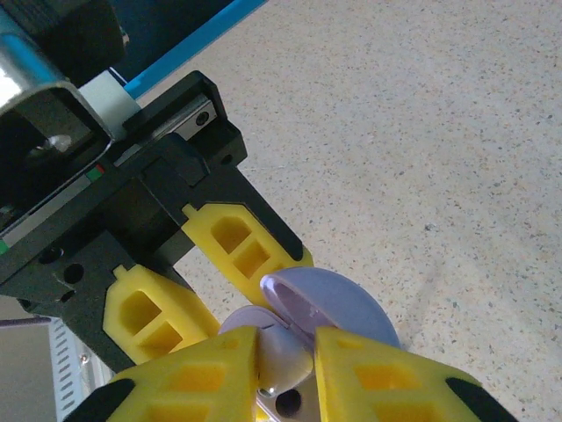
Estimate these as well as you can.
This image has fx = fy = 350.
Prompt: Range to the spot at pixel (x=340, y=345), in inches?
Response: Around 3 in.

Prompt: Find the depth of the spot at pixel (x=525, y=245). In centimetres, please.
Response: Approximately 29 cm.

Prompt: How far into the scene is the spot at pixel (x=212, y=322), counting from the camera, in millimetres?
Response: About 114 mm from the camera.

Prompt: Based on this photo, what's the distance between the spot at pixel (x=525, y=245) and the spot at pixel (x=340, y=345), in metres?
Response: 0.28 m or so.

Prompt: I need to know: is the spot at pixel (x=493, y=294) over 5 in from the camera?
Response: yes

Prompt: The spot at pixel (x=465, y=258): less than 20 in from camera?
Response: yes

